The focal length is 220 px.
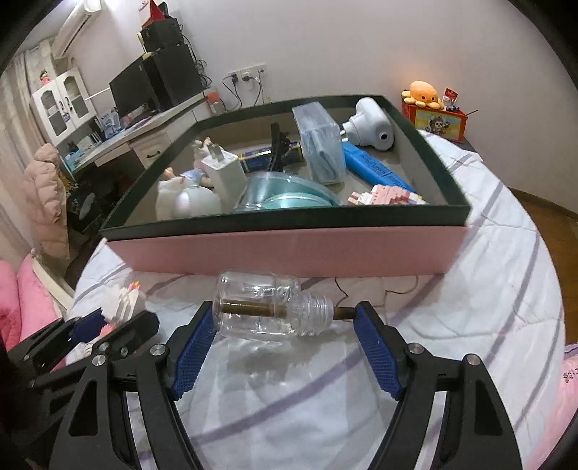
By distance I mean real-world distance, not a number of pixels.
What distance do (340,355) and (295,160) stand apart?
0.198m

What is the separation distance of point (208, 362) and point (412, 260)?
140 mm

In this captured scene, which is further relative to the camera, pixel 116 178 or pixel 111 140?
pixel 116 178

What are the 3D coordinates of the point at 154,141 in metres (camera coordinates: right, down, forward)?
(-0.650, -0.534, 0.883)

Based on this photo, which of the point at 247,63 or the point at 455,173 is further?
the point at 247,63

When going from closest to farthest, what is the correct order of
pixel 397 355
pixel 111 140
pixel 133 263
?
pixel 397 355
pixel 133 263
pixel 111 140

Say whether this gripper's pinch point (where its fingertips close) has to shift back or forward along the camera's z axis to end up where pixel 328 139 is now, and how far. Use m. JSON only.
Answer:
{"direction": "forward", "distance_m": 0.034}

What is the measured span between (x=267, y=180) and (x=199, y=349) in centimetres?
10.1

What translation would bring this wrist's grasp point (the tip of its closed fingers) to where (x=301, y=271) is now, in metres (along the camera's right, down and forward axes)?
(0.010, -0.021, 0.012)

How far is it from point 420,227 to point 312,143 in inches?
4.43

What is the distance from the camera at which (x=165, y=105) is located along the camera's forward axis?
90.9 centimetres

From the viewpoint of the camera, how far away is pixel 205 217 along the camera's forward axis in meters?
0.119

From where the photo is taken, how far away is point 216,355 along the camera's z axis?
4.86 inches

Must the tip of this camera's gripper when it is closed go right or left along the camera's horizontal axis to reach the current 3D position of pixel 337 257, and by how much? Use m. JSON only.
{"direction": "right", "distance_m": 0.029}

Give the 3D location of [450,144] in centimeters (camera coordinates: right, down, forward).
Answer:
(22.9, -14.3, 22.0)

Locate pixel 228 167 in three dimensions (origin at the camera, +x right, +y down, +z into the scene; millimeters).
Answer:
(-46, -66, 170)

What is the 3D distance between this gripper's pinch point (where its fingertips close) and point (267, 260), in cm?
3.2

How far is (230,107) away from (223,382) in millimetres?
1480

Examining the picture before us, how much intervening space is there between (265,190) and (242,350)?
3.84 inches

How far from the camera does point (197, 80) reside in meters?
0.972

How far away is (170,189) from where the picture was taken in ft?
0.560

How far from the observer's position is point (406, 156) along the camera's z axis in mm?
178

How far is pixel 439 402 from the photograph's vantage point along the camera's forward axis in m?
0.076

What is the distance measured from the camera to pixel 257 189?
0.435 feet

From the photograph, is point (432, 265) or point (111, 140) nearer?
point (432, 265)

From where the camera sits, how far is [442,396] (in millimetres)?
77

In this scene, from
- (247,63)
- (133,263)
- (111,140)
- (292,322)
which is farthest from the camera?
(111,140)
